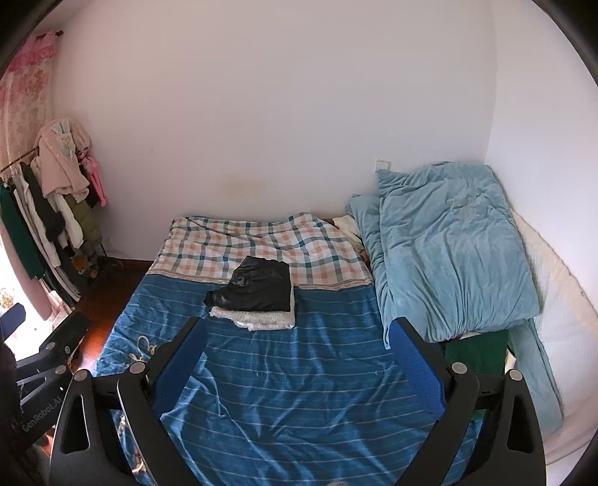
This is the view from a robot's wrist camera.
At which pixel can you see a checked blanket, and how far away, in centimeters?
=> (262, 243), 124 centimetres
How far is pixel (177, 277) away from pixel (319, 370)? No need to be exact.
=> 79 centimetres.
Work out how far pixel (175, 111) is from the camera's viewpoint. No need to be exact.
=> 107 centimetres.
